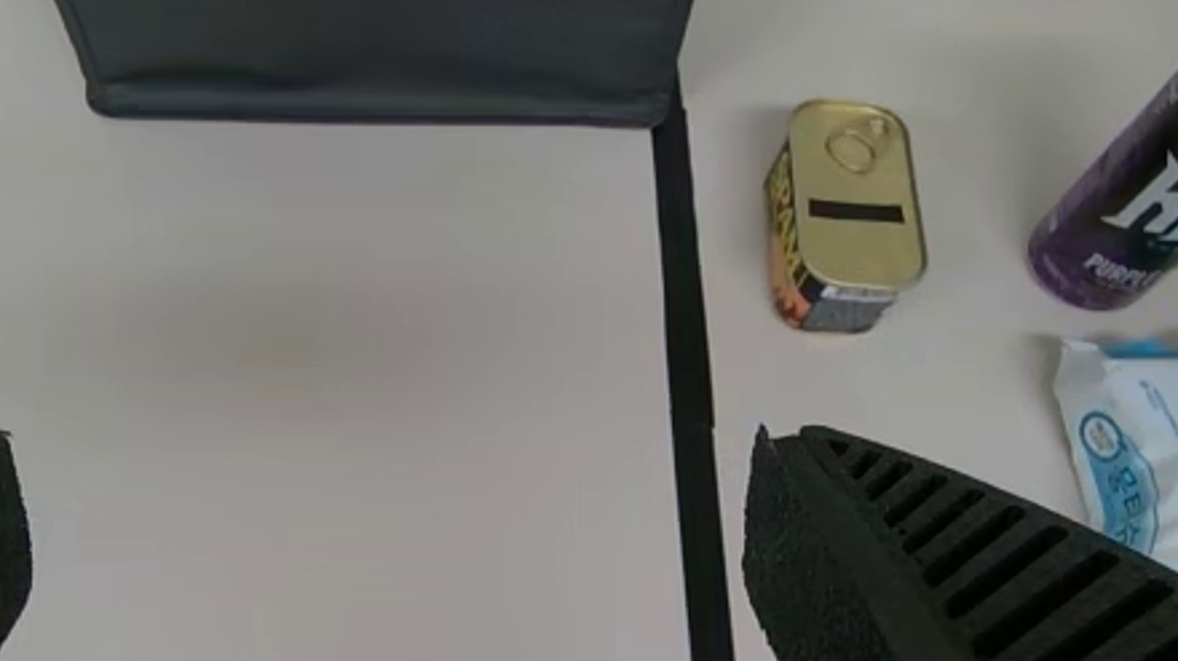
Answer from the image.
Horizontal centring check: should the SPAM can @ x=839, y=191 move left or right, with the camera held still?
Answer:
left
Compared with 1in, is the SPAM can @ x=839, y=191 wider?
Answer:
yes
